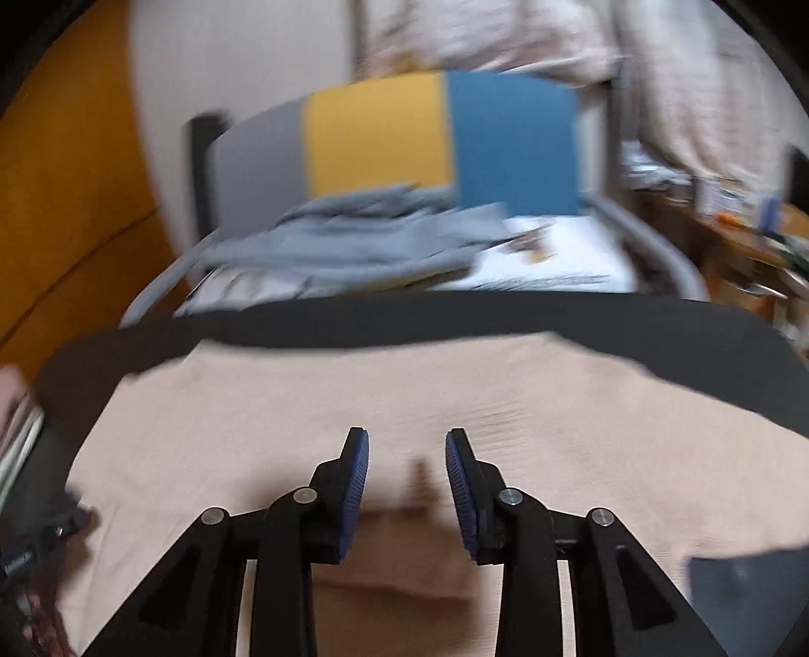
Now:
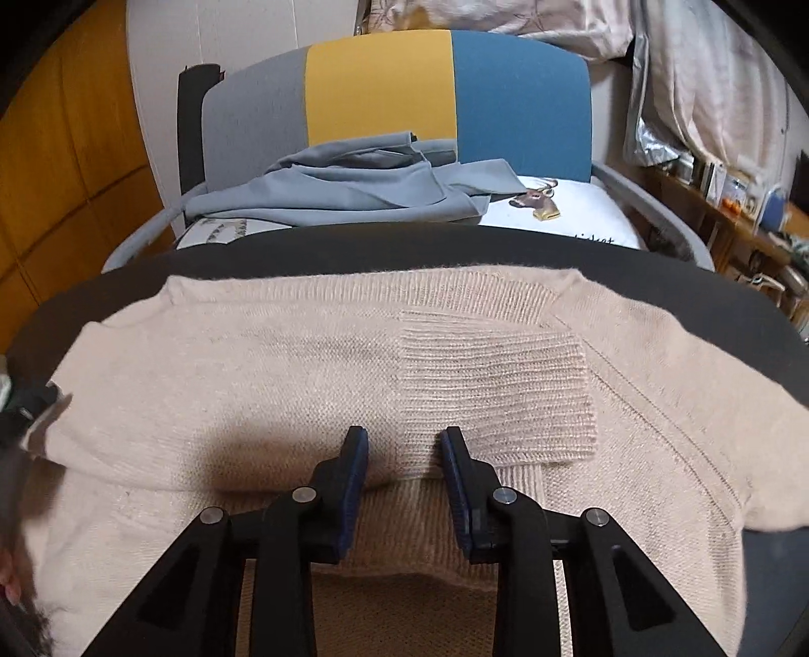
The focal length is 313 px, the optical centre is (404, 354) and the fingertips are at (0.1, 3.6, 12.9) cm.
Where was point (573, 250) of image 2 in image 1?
[556, 305]
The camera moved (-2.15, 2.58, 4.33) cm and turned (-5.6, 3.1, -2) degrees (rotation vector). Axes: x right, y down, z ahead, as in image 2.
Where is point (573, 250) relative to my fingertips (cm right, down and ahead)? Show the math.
Same point in image 1: (556, 305)
Lens distortion: too large to triangulate
Estimated depth ≈ 25.4 cm
Right of the camera ≈ 16.1 cm
Down from the camera ≈ -9.9 cm
From the fingertips = (right, down, depth) − fingertips = (16.1, -9.9, 25.4) − (0.1, 3.6, 12.9) = (16.0, -13.5, 12.5) cm
If I closed now, would that point be between the fingertips? no
